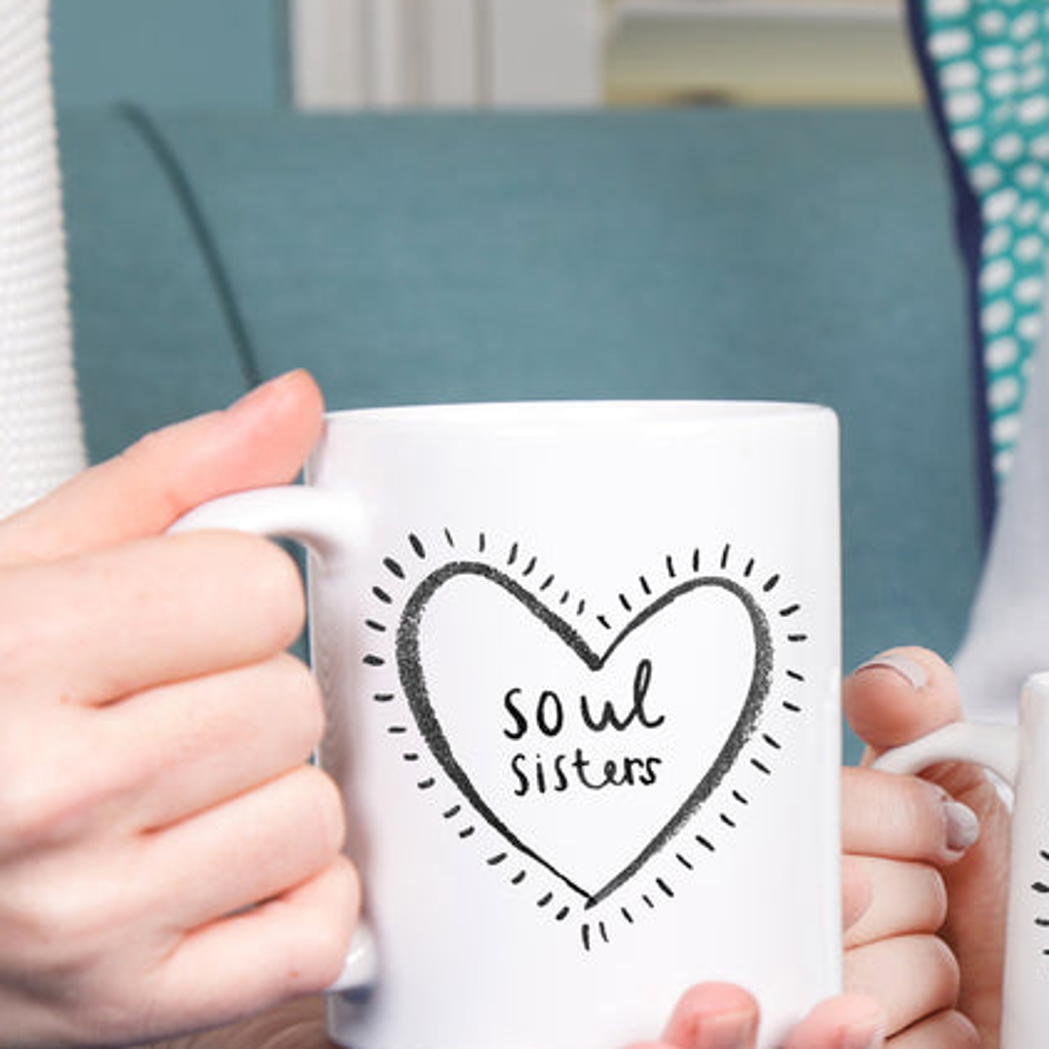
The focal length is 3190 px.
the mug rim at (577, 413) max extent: 8 centimetres
